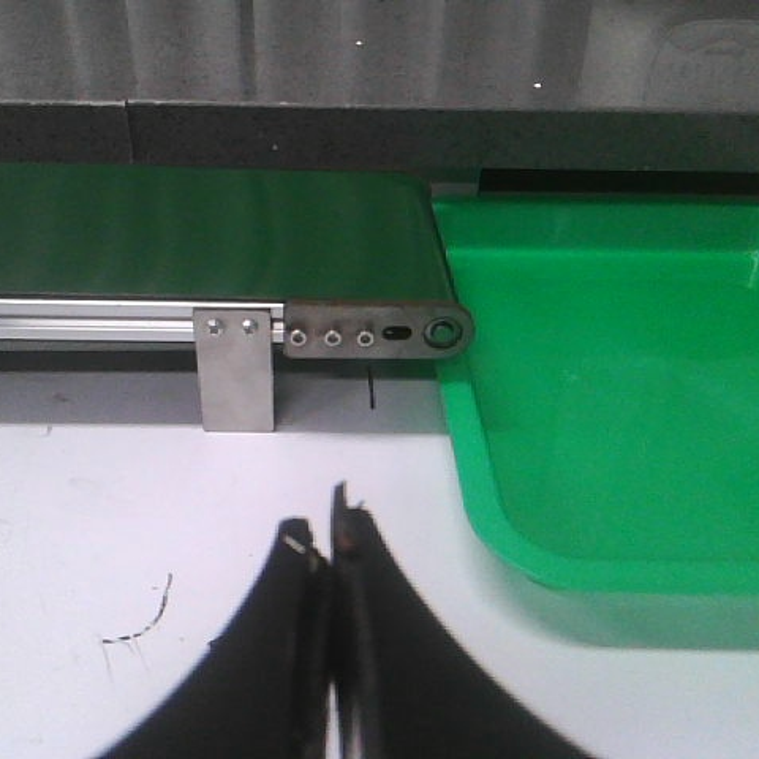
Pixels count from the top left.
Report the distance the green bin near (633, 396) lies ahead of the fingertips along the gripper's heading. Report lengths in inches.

10.3 in from the fingertips.

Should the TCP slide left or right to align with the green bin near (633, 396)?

Hmm, right.

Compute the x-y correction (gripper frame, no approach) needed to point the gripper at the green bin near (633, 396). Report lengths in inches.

Move the gripper 6.1 in right and 3.2 in down.

